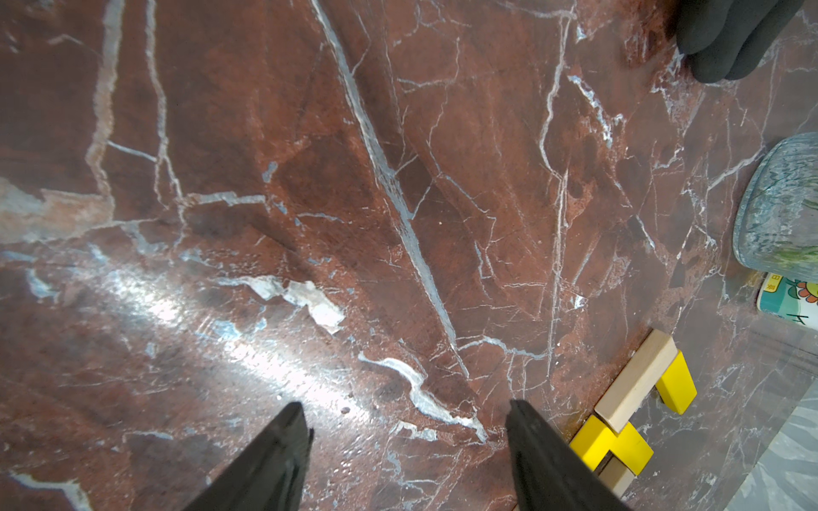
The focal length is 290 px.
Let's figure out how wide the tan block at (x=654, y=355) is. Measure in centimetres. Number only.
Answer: 2.8
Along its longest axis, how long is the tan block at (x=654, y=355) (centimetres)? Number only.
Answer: 9.1
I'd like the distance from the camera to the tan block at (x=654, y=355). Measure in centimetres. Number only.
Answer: 24.9
